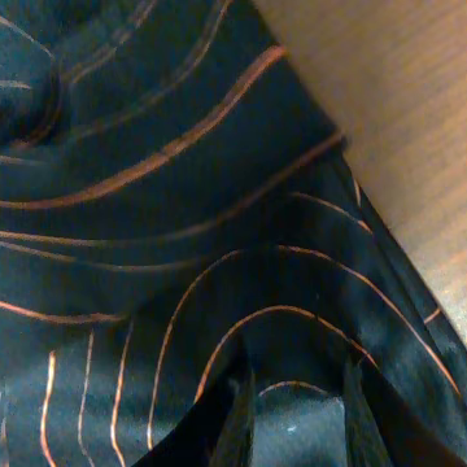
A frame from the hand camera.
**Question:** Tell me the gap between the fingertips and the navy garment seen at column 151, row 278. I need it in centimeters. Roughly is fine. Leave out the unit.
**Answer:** 4

